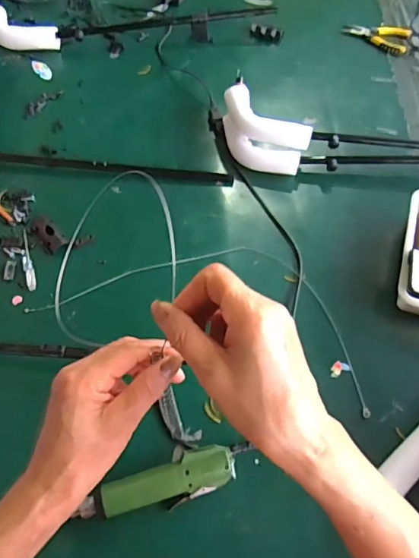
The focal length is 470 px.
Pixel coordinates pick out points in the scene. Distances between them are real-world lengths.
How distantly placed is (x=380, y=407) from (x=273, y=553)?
0.262 metres

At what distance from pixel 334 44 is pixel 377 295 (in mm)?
680

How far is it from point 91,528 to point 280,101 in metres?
0.920

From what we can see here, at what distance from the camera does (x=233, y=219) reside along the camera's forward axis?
34.77 inches

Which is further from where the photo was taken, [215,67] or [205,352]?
[215,67]

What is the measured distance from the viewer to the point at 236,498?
25.45 inches

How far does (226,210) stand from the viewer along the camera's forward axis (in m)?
0.886

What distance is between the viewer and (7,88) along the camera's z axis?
3.276 feet

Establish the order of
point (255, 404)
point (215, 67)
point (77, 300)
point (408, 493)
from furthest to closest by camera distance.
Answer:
point (215, 67), point (77, 300), point (408, 493), point (255, 404)

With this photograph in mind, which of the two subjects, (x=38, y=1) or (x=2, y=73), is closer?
(x=2, y=73)

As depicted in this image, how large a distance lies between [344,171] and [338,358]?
1.265 feet

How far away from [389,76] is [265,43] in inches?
12.23

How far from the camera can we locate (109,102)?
3.320ft

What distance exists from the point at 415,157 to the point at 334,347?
431 mm

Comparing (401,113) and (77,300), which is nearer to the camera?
(77,300)

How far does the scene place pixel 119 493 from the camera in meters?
0.620

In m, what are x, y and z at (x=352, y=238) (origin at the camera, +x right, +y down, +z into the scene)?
(0.272, -0.077, 0.882)

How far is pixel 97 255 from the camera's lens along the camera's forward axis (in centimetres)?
82.3

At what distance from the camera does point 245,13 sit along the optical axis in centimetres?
110.4

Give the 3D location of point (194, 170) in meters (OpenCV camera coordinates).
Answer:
(-0.030, -0.214, 0.907)

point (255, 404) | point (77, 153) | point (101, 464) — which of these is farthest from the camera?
point (77, 153)

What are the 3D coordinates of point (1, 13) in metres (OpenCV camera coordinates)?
(-0.492, -0.630, 1.085)

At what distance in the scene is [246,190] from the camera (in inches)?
35.36
